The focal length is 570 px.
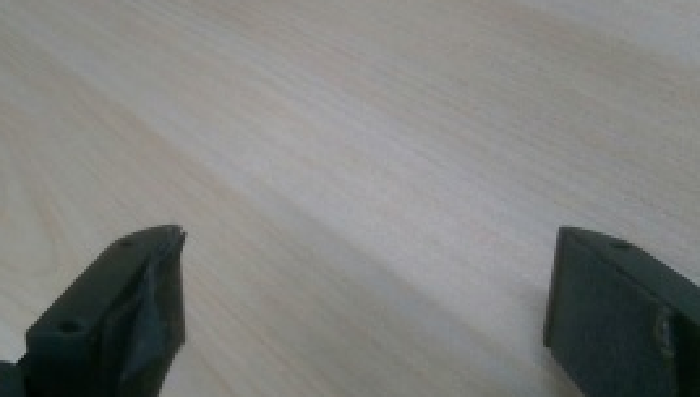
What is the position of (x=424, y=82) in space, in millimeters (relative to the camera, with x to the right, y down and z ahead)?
(19, -30, 152)

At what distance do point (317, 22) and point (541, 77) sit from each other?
66 mm

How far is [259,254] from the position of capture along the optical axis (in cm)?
14.2

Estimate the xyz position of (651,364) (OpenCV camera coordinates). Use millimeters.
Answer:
(38, 21, 74)

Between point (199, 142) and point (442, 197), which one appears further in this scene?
point (199, 142)

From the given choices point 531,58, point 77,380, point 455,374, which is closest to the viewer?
point 77,380

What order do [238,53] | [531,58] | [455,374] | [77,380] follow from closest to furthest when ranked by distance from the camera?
[77,380], [455,374], [531,58], [238,53]

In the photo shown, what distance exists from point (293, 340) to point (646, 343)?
7.7cm

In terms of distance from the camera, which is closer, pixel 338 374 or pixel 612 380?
pixel 612 380

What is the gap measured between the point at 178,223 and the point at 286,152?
1.37 inches

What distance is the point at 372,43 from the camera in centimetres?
16.1

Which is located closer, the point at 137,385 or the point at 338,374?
the point at 137,385

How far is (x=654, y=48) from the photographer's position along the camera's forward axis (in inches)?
5.56

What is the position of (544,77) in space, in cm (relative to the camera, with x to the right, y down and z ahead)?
(4.8, -3.0, 14.5)

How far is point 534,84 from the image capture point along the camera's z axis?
0.145 metres

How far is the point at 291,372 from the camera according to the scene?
12.8 cm

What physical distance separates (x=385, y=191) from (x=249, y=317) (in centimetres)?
4.5

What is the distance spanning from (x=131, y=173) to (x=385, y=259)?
8.0cm

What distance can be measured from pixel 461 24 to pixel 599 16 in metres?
0.034

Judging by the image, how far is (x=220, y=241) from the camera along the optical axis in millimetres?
146

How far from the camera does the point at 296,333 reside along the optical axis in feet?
0.430

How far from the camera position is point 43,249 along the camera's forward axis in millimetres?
157

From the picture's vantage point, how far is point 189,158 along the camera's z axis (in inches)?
6.25
